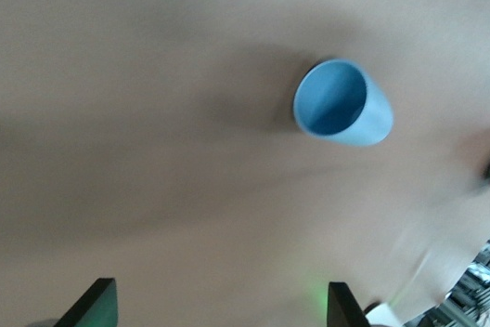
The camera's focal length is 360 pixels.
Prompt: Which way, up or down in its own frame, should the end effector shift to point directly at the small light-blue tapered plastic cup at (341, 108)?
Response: up

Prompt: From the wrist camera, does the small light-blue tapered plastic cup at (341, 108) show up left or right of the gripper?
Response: right

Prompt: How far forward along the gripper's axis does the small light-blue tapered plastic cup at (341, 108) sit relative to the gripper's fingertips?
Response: 23.2 cm

